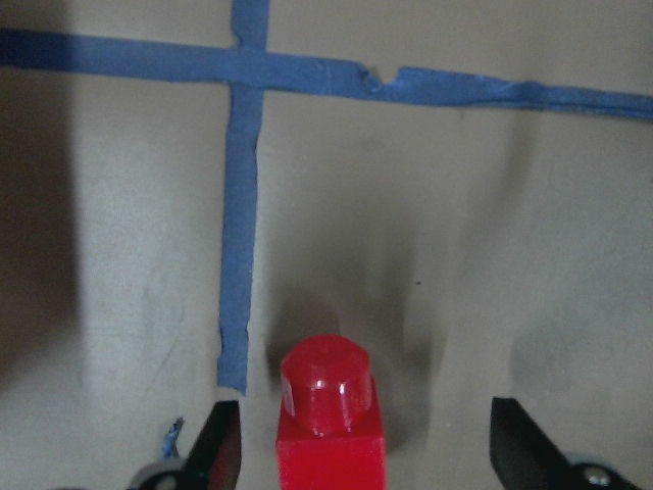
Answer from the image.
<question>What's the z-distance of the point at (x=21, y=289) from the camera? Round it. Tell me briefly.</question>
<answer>Roughly 15 cm from the viewpoint.</answer>
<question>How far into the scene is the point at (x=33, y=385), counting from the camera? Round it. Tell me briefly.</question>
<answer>Maybe 16 cm.</answer>
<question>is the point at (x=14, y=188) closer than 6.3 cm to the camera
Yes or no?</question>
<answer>no</answer>
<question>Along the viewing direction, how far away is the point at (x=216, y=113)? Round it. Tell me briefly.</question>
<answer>Roughly 14 cm from the viewpoint.</answer>
